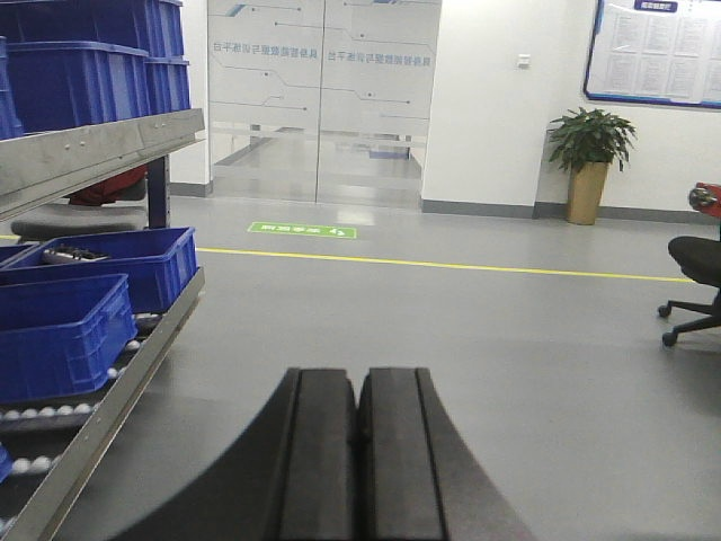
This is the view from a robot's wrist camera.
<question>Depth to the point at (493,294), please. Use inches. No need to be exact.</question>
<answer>112 in</answer>
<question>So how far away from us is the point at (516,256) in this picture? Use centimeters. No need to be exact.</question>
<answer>352 cm</answer>
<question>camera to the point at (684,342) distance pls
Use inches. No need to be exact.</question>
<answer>95 in</answer>
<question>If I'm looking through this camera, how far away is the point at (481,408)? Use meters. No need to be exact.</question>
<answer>1.85 m</answer>
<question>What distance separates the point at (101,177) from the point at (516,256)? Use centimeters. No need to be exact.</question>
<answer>292 cm</answer>
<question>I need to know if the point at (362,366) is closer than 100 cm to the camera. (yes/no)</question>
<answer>No</answer>
